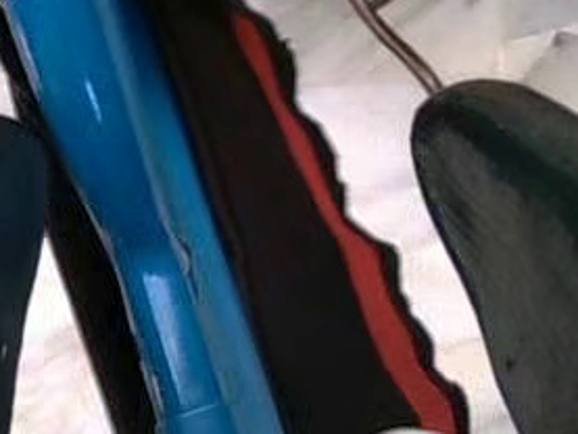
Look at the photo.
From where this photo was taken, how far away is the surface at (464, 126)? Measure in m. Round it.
Around 0.09 m
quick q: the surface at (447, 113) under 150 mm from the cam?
Yep
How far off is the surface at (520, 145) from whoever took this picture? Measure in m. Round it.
Around 0.08 m
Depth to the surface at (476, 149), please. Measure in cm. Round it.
Around 9 cm
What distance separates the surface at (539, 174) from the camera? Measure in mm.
Around 80 mm
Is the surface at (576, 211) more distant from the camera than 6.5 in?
Nope
